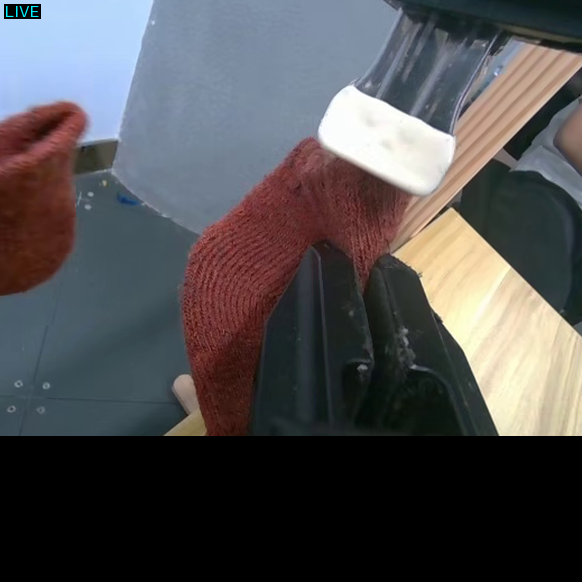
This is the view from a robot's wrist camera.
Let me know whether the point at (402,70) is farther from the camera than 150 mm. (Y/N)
N

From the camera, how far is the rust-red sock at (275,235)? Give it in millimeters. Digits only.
101

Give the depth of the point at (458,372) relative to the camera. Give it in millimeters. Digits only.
64

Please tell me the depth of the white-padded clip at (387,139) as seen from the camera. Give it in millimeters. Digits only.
79

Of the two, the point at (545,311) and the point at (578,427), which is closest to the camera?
point at (578,427)

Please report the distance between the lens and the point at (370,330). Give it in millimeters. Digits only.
71

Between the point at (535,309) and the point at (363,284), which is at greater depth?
point at (535,309)

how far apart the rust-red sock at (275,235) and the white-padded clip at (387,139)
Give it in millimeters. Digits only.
35

